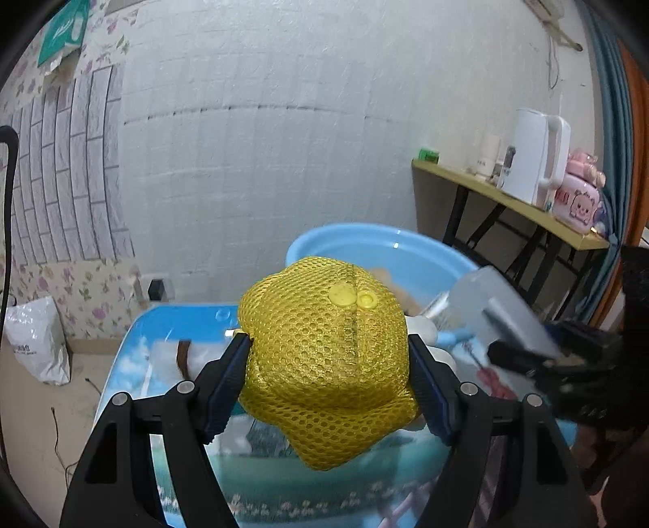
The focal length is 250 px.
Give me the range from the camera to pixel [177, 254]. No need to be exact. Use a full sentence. The z-distance from the camera to pixel [177, 254] is 65 centimetres.
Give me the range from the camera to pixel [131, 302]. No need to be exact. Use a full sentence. The z-distance from the camera to pixel [131, 302] is 66 centimetres.
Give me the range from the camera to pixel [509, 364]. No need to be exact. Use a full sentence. The z-distance from the camera to pixel [509, 364] is 12 centimetres.
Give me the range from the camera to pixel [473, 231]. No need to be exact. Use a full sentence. The z-distance from the camera to pixel [473, 231] is 77 centimetres.
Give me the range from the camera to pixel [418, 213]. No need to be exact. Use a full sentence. The z-distance from the camera to pixel [418, 213] is 85 centimetres.
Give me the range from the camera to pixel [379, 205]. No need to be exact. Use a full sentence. The z-distance from the camera to pixel [379, 205] is 78 centimetres.
